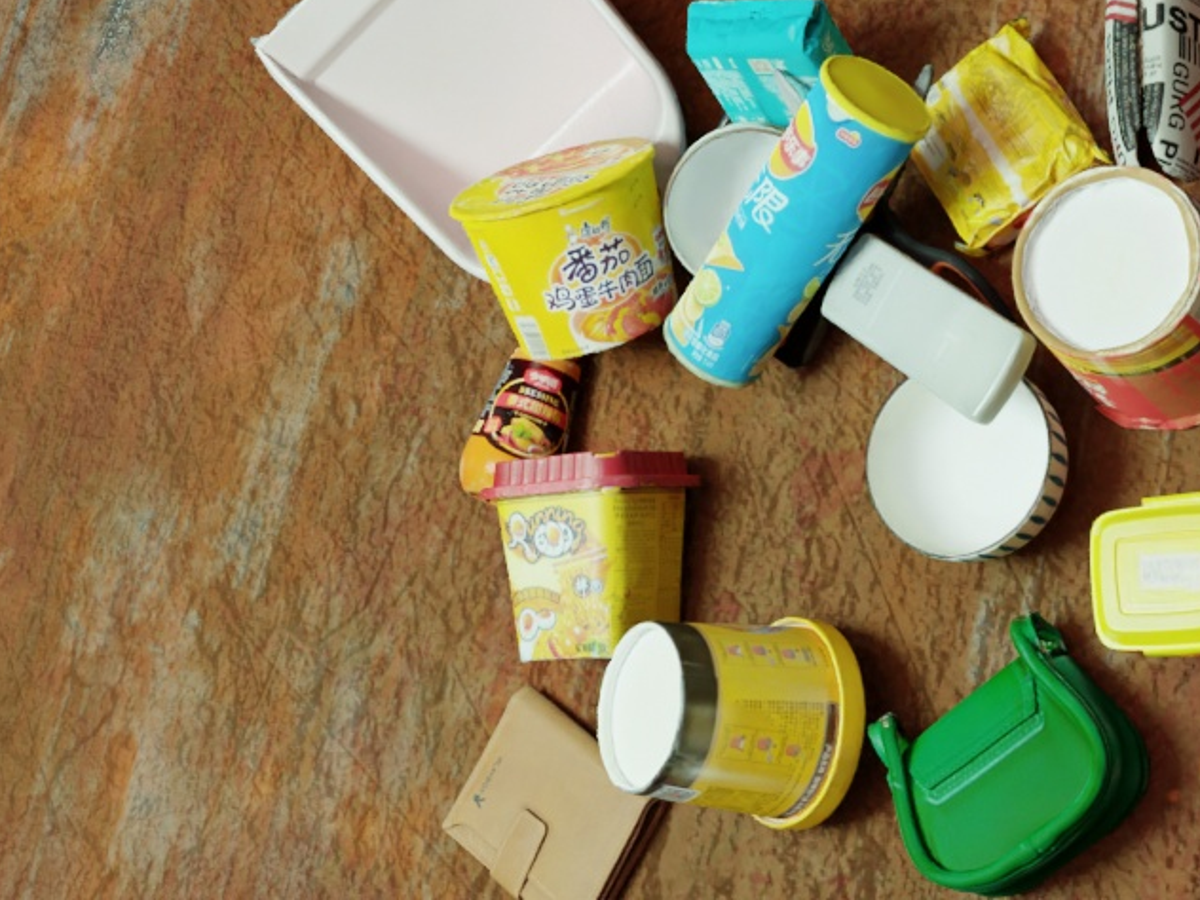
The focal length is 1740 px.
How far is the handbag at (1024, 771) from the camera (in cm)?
93.7
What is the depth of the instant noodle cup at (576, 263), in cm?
113.3
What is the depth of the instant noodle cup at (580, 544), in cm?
109.7
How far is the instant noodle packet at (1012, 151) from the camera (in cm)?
107.8
